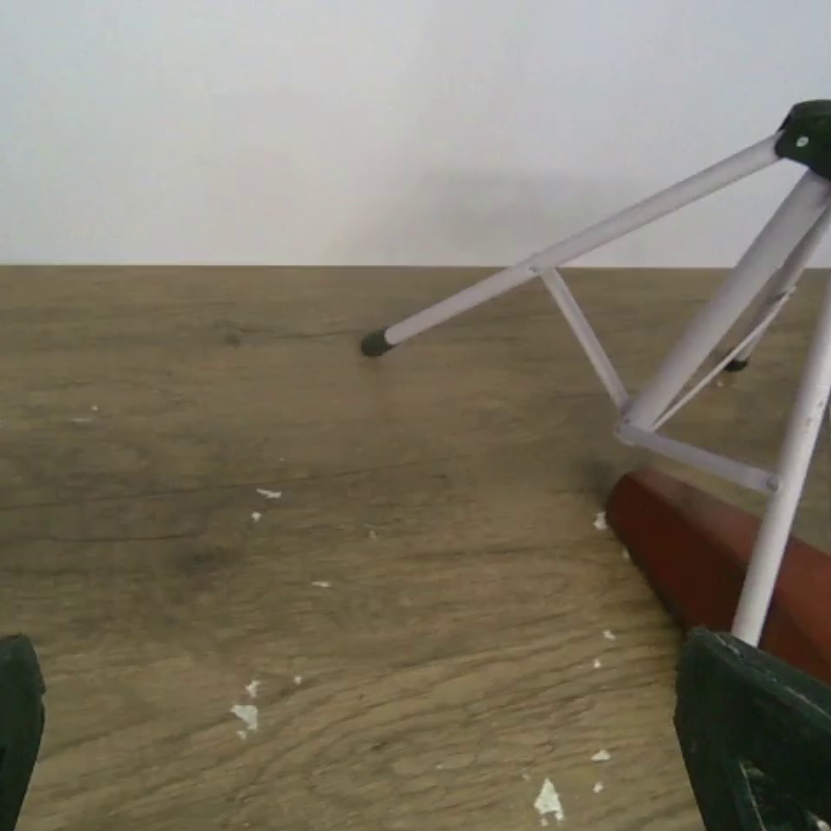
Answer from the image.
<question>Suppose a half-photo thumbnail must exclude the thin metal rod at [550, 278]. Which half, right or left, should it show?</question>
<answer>left</answer>
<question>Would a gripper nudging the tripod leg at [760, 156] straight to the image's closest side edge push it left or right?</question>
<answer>right</answer>
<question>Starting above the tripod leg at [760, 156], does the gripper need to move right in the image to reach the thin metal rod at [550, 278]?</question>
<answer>no</answer>
